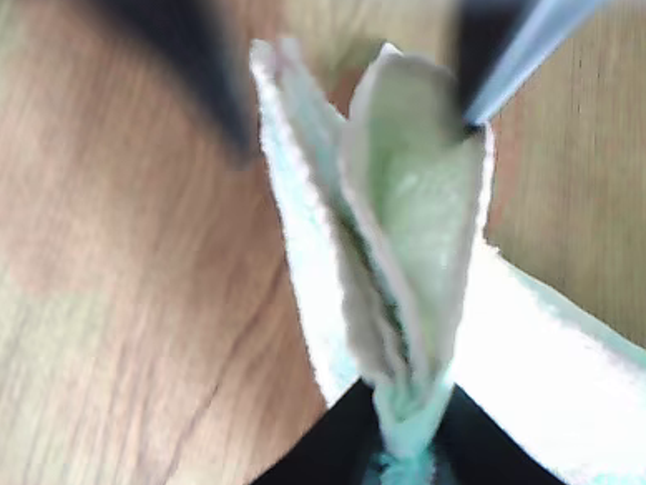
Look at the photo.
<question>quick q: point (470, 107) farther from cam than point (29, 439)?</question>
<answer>Nope.</answer>
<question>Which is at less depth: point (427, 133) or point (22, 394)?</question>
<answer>point (427, 133)</answer>
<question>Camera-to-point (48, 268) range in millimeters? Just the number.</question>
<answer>194</answer>
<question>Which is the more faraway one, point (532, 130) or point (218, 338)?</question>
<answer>point (532, 130)</answer>
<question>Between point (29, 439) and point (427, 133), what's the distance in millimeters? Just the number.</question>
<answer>121</answer>
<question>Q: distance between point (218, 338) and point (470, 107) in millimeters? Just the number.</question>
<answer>100</answer>
